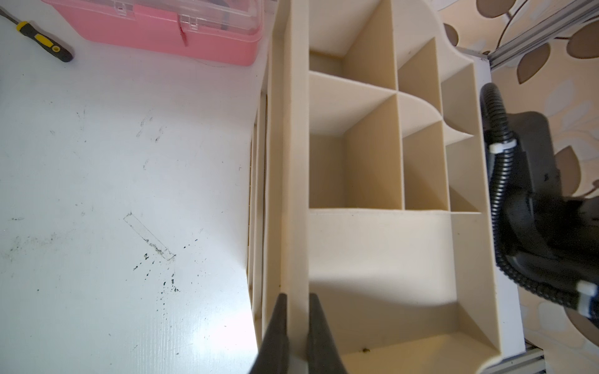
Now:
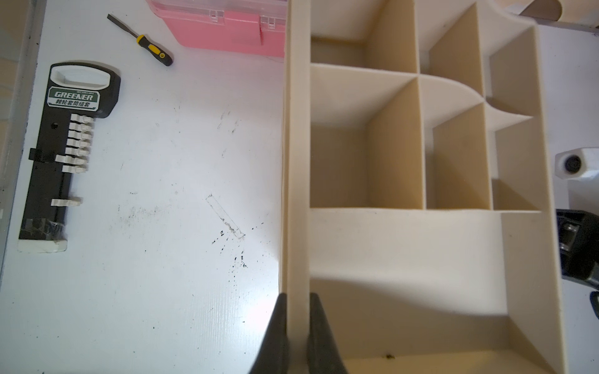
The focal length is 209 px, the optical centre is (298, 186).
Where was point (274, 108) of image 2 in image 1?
[206, 114]
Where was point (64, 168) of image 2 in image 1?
out of view
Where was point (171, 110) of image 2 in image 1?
[72, 115]
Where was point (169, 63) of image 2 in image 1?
[68, 58]
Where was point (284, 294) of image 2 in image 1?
on the gripper
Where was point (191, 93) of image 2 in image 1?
[100, 95]
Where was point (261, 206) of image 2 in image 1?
[194, 221]
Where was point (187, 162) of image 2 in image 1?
[97, 177]
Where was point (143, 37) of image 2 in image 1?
[27, 25]
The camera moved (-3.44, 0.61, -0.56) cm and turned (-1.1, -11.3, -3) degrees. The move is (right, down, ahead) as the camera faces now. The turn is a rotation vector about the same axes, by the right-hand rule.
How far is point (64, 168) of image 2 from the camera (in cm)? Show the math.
Match in image 1: out of view, so can't triangulate
Depth by eye ≈ 31.5 cm
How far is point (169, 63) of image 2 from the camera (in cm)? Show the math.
Match in image 1: (68, 58)
Lens distortion: small, but non-square pixels can throw off triangulation
Depth by eye ≈ 35.2 cm
